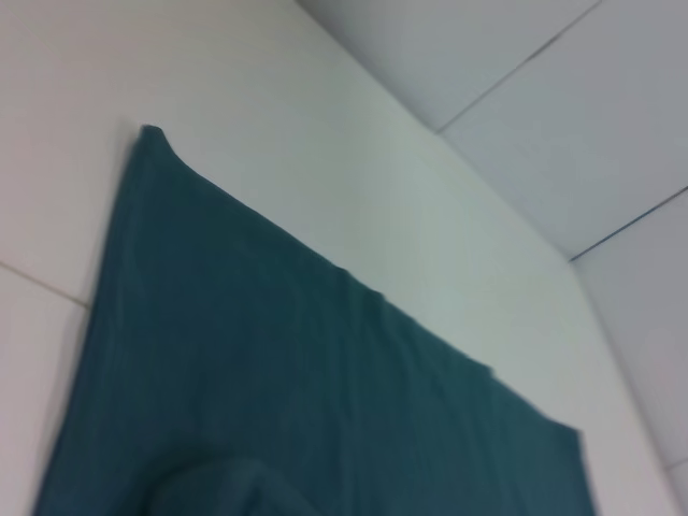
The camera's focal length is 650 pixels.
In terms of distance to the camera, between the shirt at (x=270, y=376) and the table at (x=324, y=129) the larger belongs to the table.
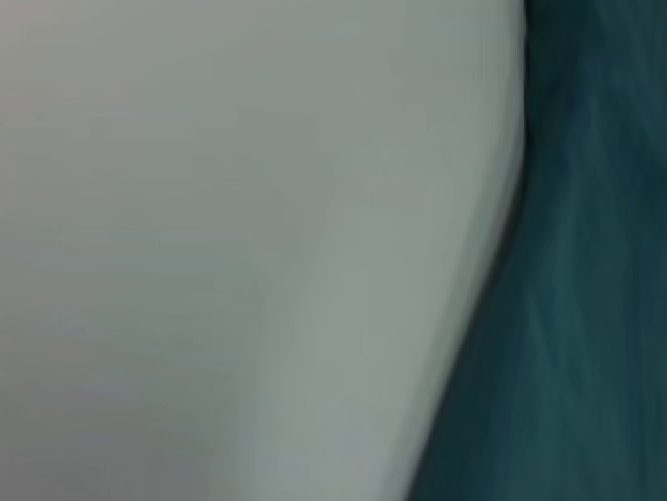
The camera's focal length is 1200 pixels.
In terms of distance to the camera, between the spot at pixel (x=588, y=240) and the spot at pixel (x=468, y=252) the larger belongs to the spot at pixel (x=588, y=240).
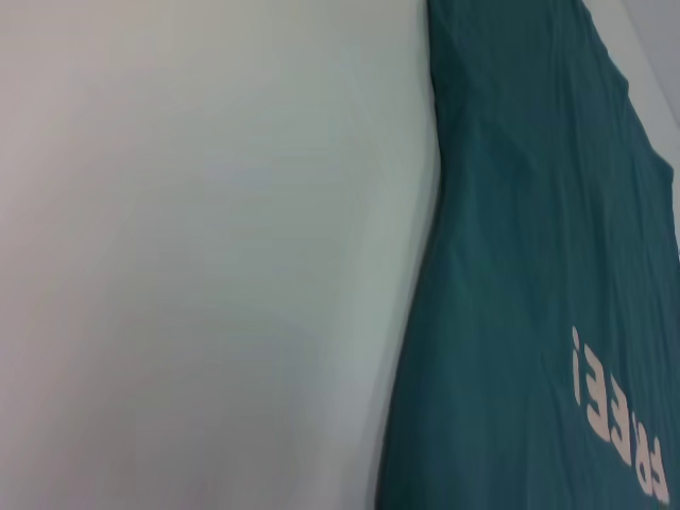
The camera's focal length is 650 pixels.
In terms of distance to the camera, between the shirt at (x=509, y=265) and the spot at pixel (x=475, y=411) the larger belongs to the shirt at (x=509, y=265).
